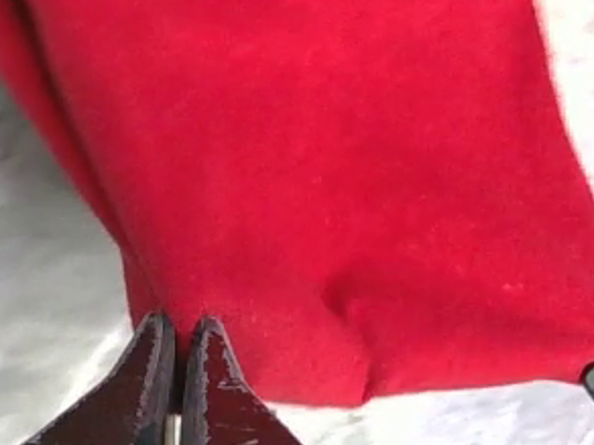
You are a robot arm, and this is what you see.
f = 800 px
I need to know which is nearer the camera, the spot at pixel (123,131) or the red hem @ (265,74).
The spot at pixel (123,131).
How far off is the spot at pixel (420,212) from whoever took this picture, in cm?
~30.6 centimeters.
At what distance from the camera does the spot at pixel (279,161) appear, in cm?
~28.0 centimeters.
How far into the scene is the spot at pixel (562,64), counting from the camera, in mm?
~437 millimeters.
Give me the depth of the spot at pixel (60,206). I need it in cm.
~24.4 centimeters.
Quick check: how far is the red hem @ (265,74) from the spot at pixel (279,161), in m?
~0.031 meters.
